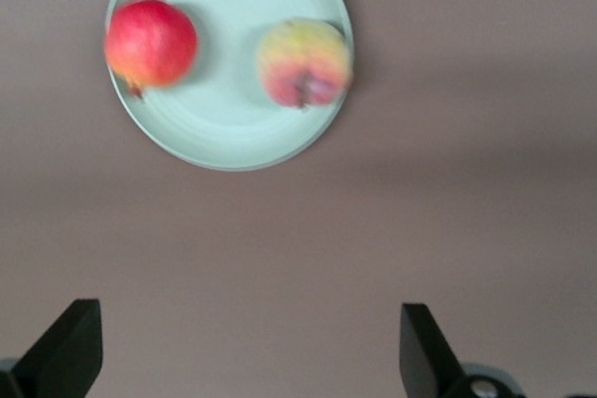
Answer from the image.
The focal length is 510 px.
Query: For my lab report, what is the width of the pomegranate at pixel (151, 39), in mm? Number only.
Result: 79
